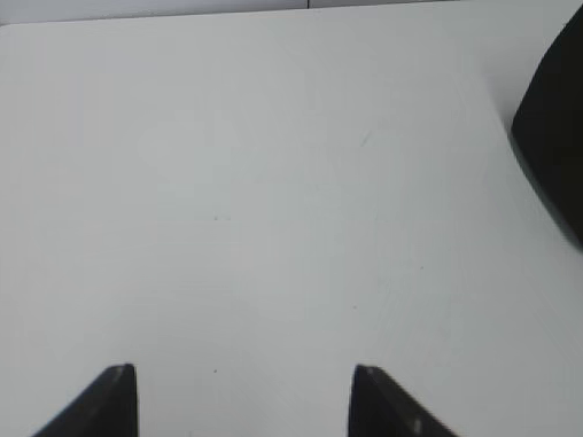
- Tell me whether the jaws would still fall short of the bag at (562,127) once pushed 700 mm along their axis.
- No
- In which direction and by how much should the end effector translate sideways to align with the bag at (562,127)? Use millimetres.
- Something like 249 mm to the right.
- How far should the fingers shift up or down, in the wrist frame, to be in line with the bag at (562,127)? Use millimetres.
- Move 8 mm up.
